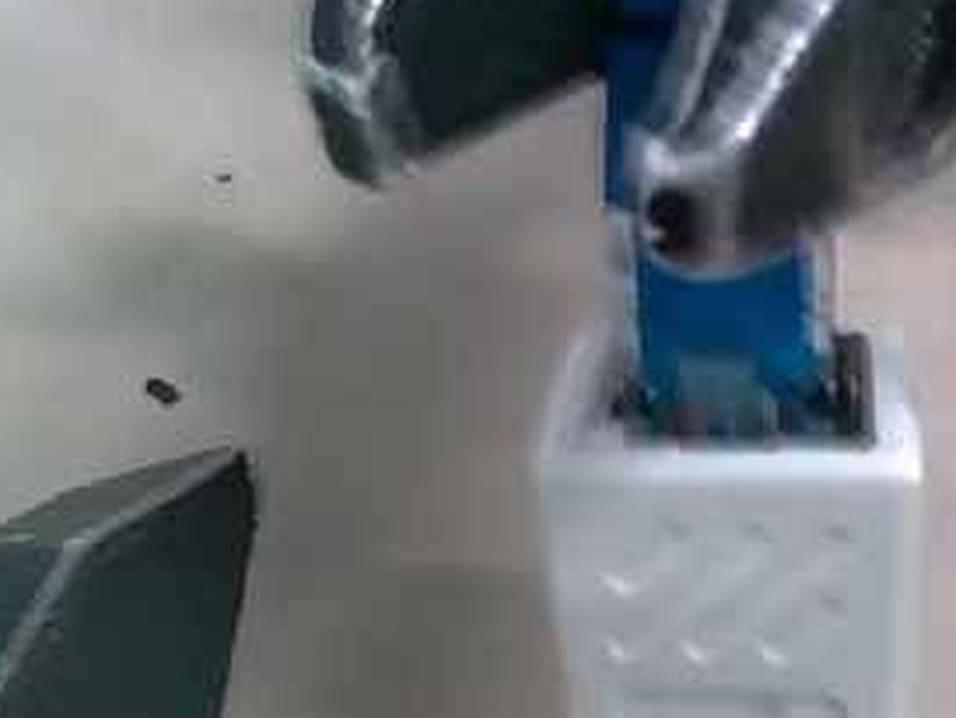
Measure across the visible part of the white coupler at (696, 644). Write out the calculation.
Actual span ≈ 2.1 cm
Edges: (558, 644), (912, 644)
Span in pixels = 912 - 558 = 354 px
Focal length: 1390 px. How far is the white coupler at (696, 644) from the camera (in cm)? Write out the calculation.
Depth = focal length · actual span / span in pixels = 1390 · 2.1 / 354 = 8.2 cm
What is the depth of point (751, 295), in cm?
7.7
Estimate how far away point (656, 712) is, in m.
0.08
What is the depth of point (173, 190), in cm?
14.7
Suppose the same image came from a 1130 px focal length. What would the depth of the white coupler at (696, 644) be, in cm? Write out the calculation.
Depth = focal length · actual span / span in pixels = 1130 · 2.1 / 354 = 6.7 cm
